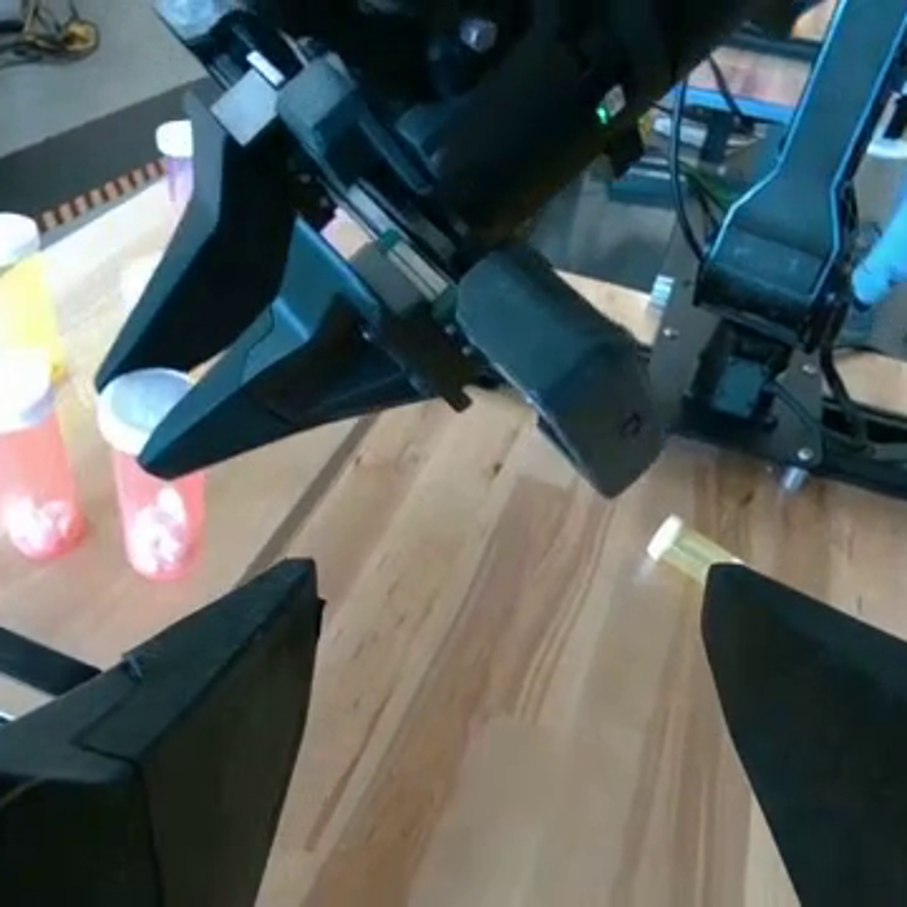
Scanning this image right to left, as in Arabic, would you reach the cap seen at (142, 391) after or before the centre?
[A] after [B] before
[A]
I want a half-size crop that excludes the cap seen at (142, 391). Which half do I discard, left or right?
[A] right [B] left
[B]
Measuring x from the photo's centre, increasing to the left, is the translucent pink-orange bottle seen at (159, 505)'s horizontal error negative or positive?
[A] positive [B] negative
[A]
